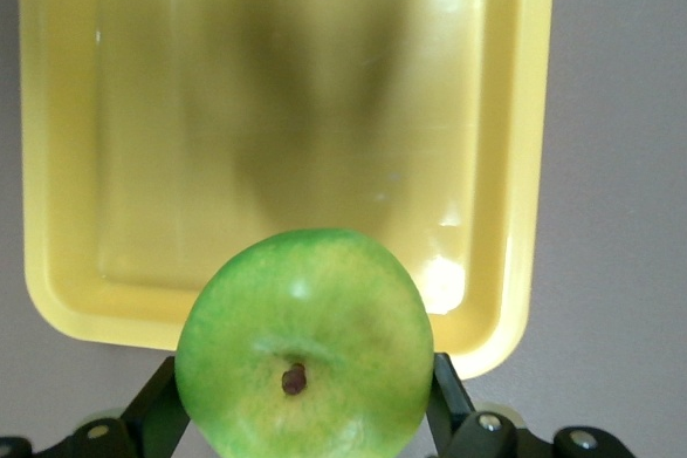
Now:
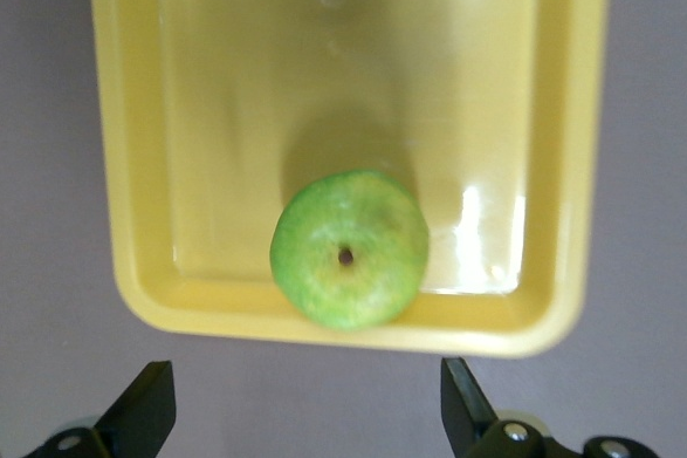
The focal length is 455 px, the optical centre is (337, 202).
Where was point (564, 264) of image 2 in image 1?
[509, 279]
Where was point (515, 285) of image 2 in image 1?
[460, 300]
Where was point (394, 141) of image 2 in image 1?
[335, 143]
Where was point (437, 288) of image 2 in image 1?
hidden
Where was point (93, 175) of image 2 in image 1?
[18, 170]
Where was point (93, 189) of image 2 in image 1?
[18, 185]
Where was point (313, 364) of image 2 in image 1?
hidden
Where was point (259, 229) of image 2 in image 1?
[190, 233]
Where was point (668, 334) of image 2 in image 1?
[624, 362]
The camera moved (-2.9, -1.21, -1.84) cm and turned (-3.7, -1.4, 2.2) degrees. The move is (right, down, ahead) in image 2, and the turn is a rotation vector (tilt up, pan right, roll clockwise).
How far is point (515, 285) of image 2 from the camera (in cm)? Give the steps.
Same point in image 1: (460, 300)
Lens distortion: small
Corrected for the turn = (460, 300) rotated by (3.7, 1.4, -2.2) degrees = (474, 265)
Parallax in x = 474 - 515 = -41 px
Pixels from centre = 474 - 337 = 137 px
Depth = (focal length · move right - pixels from centre · move ahead) / parallax = (455 · (-2.9) - 137 · (-1.84)) / (-41) = (-1319.5 - (-252.08)) / (-41) = -1067.42 / (-41) = 26.0 cm
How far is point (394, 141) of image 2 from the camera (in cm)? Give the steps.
Same point in image 1: (335, 143)
Lens distortion: small
Corrected for the turn = (335, 143) rotated by (3.7, 1.4, -2.2) degrees = (343, 113)
Parallax in x = 343 - 394 = -51 px
Pixels from centre = 343 - 337 = 6 px
Depth = (focal length · move right - pixels from centre · move ahead) / parallax = (455 · (-2.9) - 6 · (-1.84)) / (-51) = (-1319.5 - (-11.04)) / (-51) = -1308.46 / (-51) = 25.7 cm
